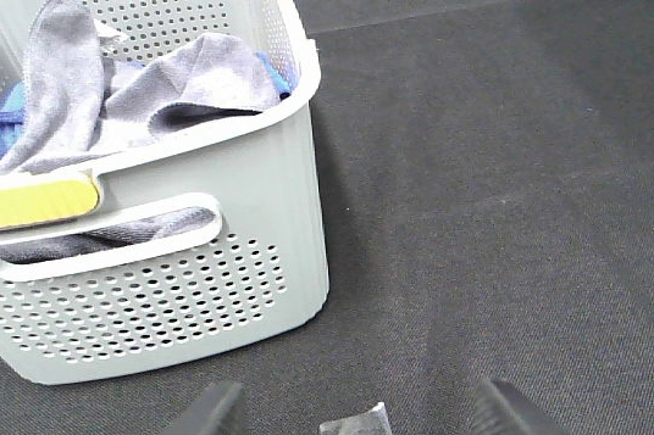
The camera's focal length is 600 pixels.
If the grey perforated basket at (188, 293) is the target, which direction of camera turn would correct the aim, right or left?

Left

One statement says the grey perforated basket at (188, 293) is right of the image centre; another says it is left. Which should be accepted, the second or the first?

The second

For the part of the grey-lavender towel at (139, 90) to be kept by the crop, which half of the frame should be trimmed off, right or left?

Right

